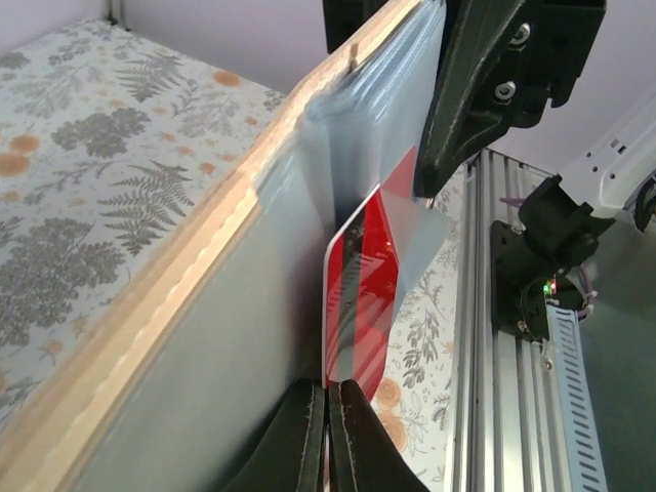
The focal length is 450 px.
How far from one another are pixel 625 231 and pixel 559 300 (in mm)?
264

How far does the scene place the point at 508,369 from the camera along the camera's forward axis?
498 mm

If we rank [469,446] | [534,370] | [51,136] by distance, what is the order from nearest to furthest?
[469,446]
[534,370]
[51,136]

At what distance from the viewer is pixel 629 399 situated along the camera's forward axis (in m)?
0.51

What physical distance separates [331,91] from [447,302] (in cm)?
49.3

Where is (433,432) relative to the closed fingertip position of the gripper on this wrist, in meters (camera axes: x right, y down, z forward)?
(0.100, 0.143, 0.328)

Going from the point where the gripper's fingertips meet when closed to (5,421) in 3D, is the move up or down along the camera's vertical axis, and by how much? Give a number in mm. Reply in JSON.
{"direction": "down", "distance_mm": 99}

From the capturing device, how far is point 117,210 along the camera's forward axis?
1.609 feet

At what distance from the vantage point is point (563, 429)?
0.46m

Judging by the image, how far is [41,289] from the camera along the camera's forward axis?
40.5 centimetres

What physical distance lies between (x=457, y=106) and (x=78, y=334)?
0.39 m

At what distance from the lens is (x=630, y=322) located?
60.7 centimetres

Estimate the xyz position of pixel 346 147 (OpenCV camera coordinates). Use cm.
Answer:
(0.4, -1.9, 8.6)

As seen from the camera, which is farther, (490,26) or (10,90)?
(10,90)

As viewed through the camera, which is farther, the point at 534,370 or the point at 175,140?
the point at 175,140

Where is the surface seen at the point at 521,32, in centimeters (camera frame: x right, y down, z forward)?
(6.4, -7.1, 14.7)

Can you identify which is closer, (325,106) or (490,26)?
(325,106)

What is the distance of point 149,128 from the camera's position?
1.970 feet

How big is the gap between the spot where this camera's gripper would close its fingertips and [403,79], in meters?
0.07

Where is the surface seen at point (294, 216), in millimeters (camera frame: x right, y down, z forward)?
(-6, -5, 80)

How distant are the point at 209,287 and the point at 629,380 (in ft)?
2.04

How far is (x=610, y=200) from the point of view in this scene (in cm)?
46.0

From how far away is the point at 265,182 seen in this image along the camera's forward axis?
71mm

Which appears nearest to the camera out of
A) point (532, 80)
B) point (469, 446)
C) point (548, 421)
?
point (532, 80)

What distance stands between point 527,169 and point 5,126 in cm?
80.9

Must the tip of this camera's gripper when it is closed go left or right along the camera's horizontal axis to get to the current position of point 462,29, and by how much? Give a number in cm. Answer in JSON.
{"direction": "right", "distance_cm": 3.9}

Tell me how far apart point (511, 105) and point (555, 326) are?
1.546 ft
